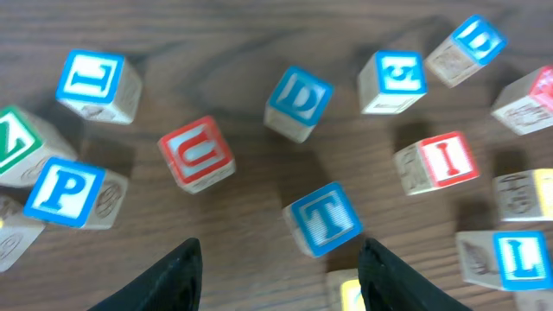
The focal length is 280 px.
### Compute the lateral displacement of the block at (98, 91) from the center of the fingertips.
Left 9.6 cm

### Compute the lateral displacement of the pale wooden cube at (35, 142) from the center of the fingertips.
Left 12.2 cm

### How far must the end effector move forward until its tips are level with the block at (98, 91)?
About 7.9 cm

